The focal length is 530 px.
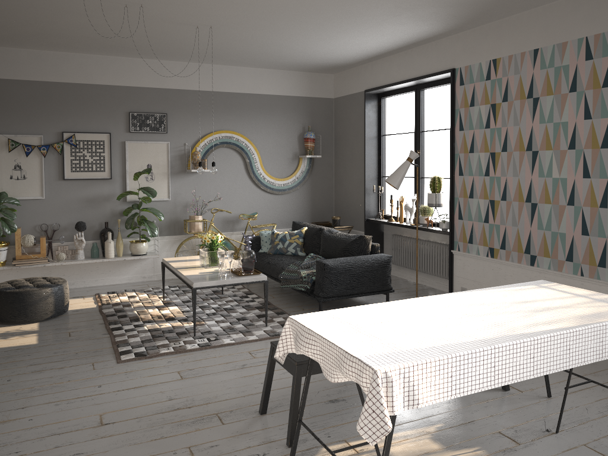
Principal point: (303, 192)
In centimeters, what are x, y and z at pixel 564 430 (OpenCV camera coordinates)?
(152, 139, 307)

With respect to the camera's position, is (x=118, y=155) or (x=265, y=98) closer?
(x=118, y=155)

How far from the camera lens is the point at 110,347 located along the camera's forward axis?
4514 mm

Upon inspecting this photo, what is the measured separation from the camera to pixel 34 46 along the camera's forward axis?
6.27 meters

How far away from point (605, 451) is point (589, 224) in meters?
2.10

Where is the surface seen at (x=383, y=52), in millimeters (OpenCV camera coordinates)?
(1015, -1786, 6724)

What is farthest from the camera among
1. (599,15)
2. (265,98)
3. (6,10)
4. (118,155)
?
(265,98)

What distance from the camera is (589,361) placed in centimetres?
249

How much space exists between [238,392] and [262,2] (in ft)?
10.6

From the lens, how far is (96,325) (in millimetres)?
5167

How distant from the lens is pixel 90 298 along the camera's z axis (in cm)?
622

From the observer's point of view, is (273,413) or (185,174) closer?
(273,413)

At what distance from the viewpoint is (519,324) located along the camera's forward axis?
2.52 meters

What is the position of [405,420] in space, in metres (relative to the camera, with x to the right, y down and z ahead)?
(0.62, 1.39, 3.19)

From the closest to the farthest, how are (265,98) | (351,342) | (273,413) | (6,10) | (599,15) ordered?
1. (351,342)
2. (273,413)
3. (599,15)
4. (6,10)
5. (265,98)

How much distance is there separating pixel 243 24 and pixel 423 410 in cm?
394

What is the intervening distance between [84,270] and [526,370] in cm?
592

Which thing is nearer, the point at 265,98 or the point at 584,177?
the point at 584,177

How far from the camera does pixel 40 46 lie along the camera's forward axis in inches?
248

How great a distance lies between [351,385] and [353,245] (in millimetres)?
2247

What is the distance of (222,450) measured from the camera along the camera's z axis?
2864 millimetres

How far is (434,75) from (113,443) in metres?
4.92

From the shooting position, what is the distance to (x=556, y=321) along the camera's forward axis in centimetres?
257
